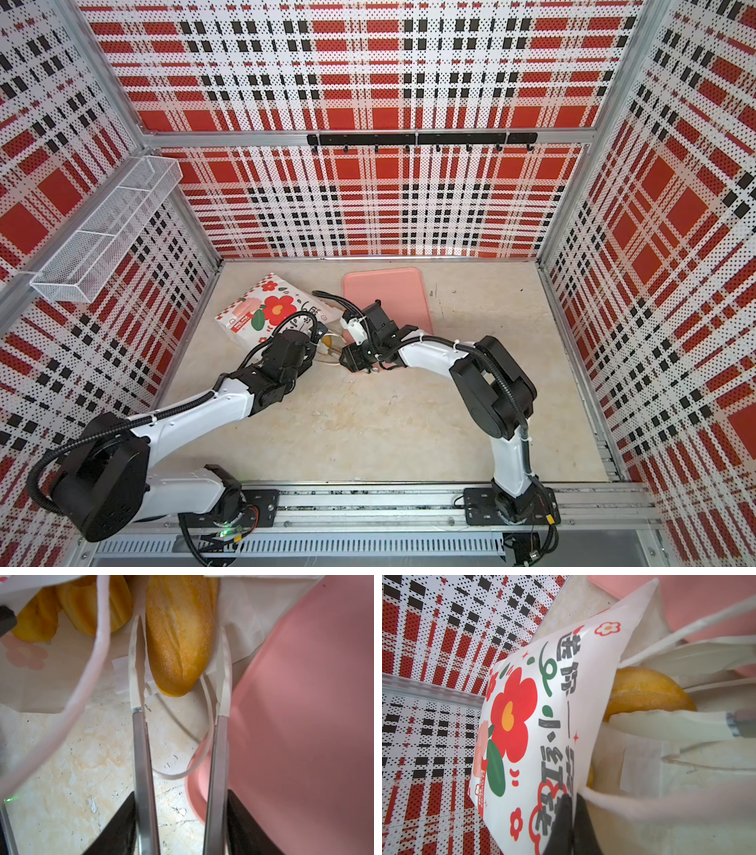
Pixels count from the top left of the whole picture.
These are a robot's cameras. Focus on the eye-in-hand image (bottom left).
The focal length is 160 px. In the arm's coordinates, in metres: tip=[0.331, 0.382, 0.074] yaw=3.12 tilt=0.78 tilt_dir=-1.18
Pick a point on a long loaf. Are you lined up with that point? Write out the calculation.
Long loaf: at (178, 652)
Spot straight below the gripper: (177, 802)
Error right in the image ≈ -0.002 m
Error up in the image ≈ 0.099 m
Image right, in the arm's axes = (cos(yaw), sin(yaw)) = (cos(3.12), sin(3.12)) = (-1.000, 0.022)
Image up, in the arm's axes = (-sin(yaw), cos(yaw)) = (-0.022, -1.000)
Move = error right * image right + error up * image up = -0.002 * (-1.000, 0.022) + 0.099 * (-0.022, -1.000) = (0.000, -0.099) m
Target = tip + move = (0.331, 0.382) + (0.000, -0.099) = (0.331, 0.283) m
Length of the move = sqrt(0.000^2 + (-0.099)^2) = 0.099 m
Lined up (within 0.02 m)? 0.099 >= 0.02, so no
